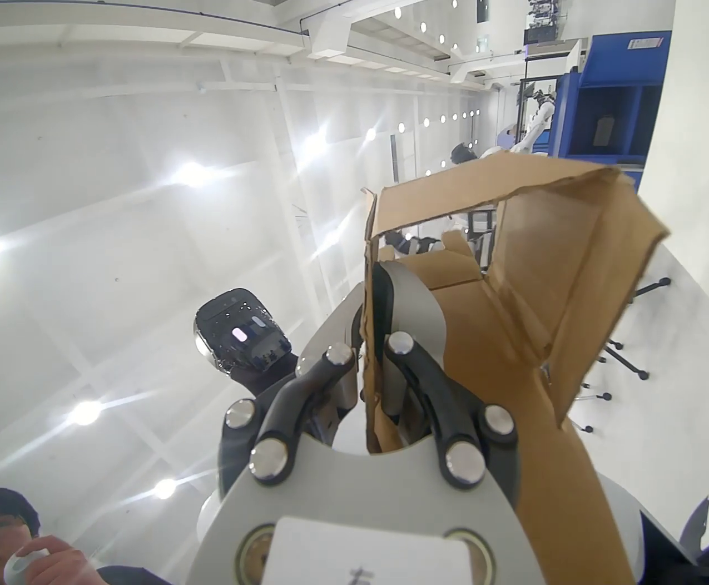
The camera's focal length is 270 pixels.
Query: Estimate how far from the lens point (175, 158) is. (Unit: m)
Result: approx. 3.333m
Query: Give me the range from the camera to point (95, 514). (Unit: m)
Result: approx. 3.120m
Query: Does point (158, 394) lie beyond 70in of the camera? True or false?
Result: true
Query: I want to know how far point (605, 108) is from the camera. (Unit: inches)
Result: approx. 35.8in
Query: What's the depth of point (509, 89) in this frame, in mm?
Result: approx. 5808mm
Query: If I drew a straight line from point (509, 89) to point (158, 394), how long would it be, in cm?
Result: approx. 900.9cm
